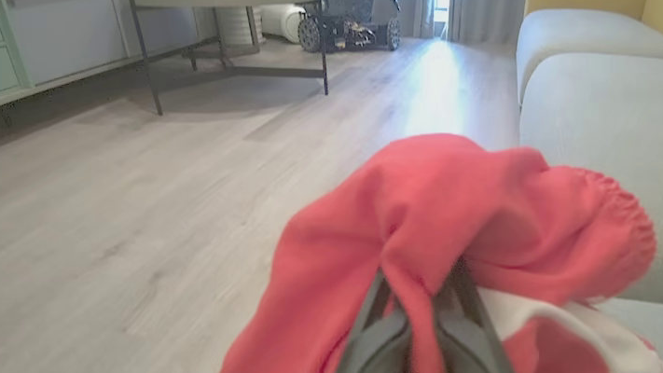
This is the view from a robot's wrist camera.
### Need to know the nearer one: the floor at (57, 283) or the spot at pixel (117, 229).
The floor at (57, 283).

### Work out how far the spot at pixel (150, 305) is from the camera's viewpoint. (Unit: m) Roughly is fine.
Its depth is about 0.98 meters.

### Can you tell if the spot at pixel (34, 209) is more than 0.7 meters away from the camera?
yes

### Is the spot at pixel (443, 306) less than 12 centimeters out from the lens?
yes

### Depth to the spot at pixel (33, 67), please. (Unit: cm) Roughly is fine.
That's 191 centimeters.

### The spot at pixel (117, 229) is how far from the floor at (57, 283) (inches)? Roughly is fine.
Straight line: 8 inches.

